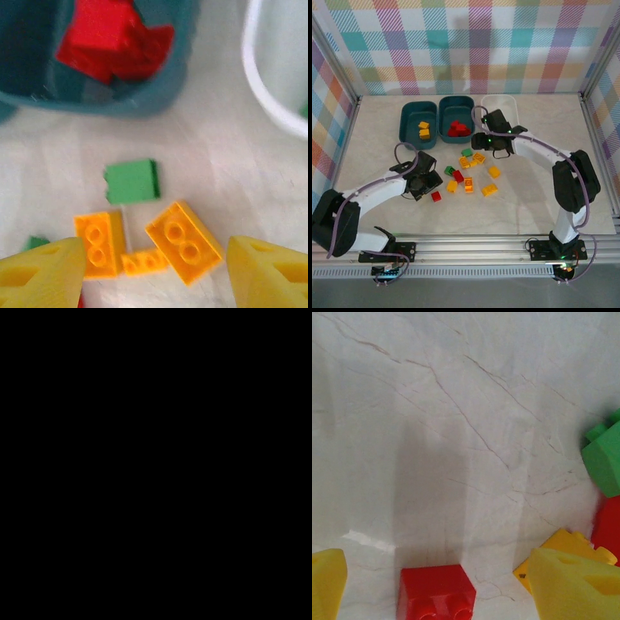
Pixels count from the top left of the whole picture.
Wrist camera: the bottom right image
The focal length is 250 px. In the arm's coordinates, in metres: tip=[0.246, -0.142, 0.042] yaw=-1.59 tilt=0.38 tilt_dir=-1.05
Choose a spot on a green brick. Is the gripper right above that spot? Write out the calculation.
Green brick: pixel (615, 453)
Where the gripper would land: (417, 528)
Gap right in the picture: about 0.089 m
Gap up in the picture: about 0.034 m
Picture right, in the arm's axes = (cos(yaw), sin(yaw)) = (cos(-1.59), sin(-1.59)) = (-0.019, -1.000)
Picture up, in the arm's axes = (-sin(yaw), cos(yaw)) = (1.000, -0.019)
Move = gap right * picture right + gap up * picture up = 0.089 * (-0.019, -1.000) + 0.034 * (1.000, -0.019) = (0.032, -0.090) m
New position = tip + move = (0.246, -0.142) + (0.032, -0.090) = (0.278, -0.232) m
Distance to move = sqrt(0.032^2 + (-0.090)^2) = 0.096 m
Lined up (within 0.02 m)? 0.096 >= 0.02, so no
